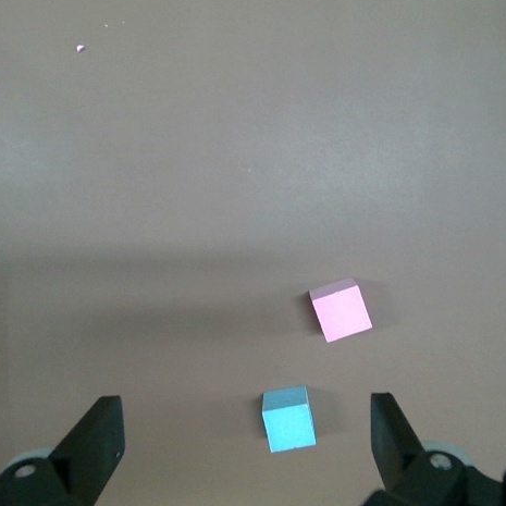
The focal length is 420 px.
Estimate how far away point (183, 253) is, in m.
0.59
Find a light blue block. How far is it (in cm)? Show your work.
Location: (288, 421)
Edge pixels: (282, 388), (293, 448)
Size in the image = √((293 − 282)² + (448 − 388)²) = 61 px
True size ≈ 7.8 cm
Depth = focal length × true size / size in the image = 420 × 7.8 / 61 = 53.7 cm
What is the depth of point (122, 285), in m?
0.59
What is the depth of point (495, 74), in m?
0.55
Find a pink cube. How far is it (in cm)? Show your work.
Location: (340, 305)
Edge pixels: (331, 284), (349, 334)
Size in the image = √((349 − 331)² + (334 − 284)²) = 53 px
True size ≈ 6.8 cm
Depth = focal length × true size / size in the image = 420 × 6.8 / 53 = 53.9 cm
